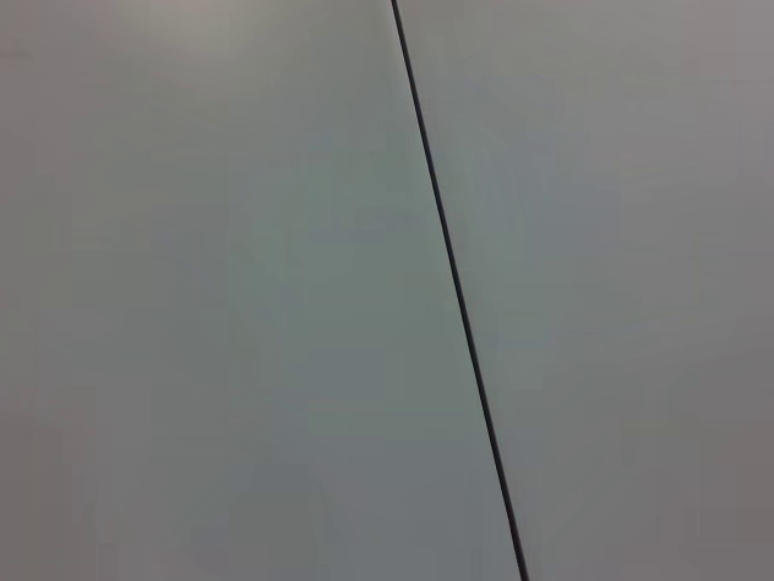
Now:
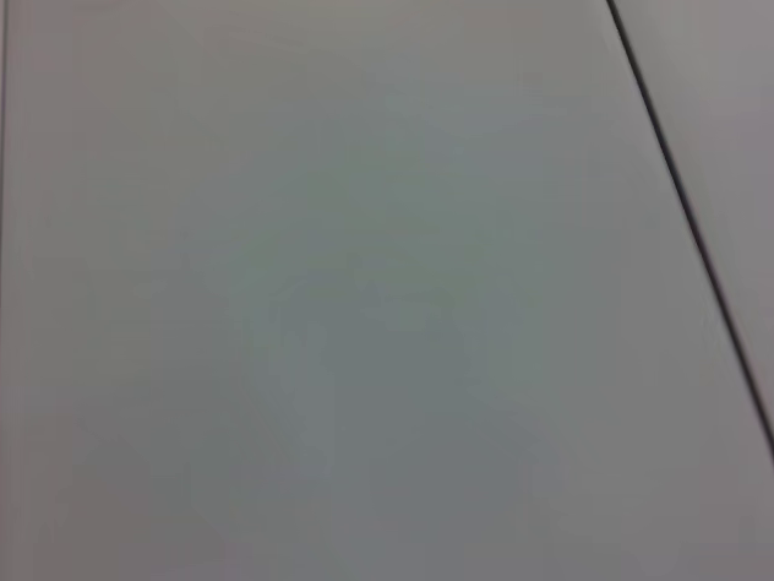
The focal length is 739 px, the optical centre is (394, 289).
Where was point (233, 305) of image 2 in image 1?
[62, 355]
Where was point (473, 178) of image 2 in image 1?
[307, 272]
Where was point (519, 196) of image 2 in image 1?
[344, 294]
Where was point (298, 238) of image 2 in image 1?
[138, 300]
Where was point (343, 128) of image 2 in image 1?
[198, 210]
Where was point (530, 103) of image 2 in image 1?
[364, 219]
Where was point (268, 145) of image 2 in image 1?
[124, 212]
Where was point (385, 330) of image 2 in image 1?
[208, 394]
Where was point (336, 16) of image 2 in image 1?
[207, 113]
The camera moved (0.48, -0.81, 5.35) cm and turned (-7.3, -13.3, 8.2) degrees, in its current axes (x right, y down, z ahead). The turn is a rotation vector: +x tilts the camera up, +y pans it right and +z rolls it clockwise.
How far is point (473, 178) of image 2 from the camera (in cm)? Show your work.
Same point in image 1: (307, 272)
Lens distortion: small
With the camera's turn undone = (307, 272) rotated by (7.3, 13.3, -8.2) degrees = (471, 177)
Disparity in x = 471 − 473 = -2 px, too small to triangulate
Estimated depth ≈ 36.2 cm
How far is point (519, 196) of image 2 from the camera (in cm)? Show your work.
Same point in image 1: (344, 294)
Lens distortion: small
With the camera's turn undone = (344, 294) rotated by (7.3, 13.3, -8.2) degrees = (511, 194)
Disparity in x = 511 − 519 = -8 px, too small to triangulate
Estimated depth ≈ 35.2 cm
